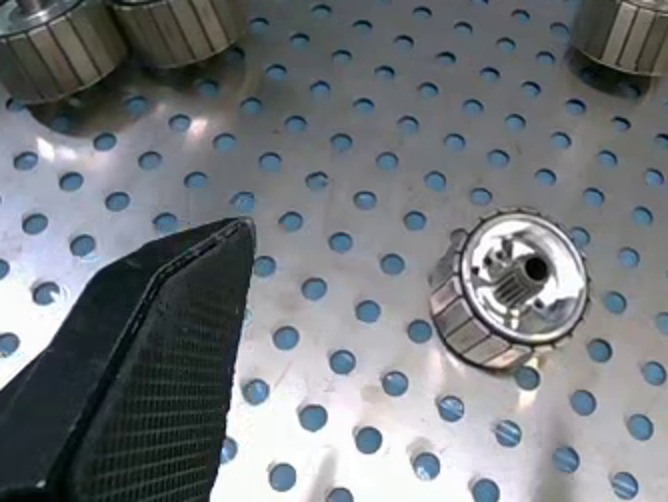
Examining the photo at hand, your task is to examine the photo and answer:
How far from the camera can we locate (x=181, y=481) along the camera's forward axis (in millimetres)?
80

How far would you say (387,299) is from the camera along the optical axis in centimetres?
20.6

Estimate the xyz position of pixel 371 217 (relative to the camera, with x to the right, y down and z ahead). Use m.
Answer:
(0.011, -0.009, 0.218)

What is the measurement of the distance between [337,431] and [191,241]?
4.28 inches

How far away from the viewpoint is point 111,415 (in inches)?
2.61

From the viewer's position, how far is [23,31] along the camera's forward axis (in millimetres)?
209

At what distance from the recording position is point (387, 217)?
0.714 feet

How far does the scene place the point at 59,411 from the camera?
65 millimetres

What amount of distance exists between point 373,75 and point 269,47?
3.4 centimetres

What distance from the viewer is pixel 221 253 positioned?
0.093m

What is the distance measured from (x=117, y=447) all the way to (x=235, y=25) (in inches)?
7.16

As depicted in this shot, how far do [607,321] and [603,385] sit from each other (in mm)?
17

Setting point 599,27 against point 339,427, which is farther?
point 599,27

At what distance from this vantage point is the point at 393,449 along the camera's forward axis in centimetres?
18.8

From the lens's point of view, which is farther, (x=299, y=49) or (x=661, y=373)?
(x=299, y=49)

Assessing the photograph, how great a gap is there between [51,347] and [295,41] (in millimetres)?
193

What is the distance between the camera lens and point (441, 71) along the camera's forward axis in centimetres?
24.2

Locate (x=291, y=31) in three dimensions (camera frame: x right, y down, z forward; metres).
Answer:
(-0.014, -0.070, 0.249)

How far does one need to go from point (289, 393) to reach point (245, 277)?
0.096 m

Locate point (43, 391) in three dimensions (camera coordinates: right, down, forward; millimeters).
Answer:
(-23, 11, 67)
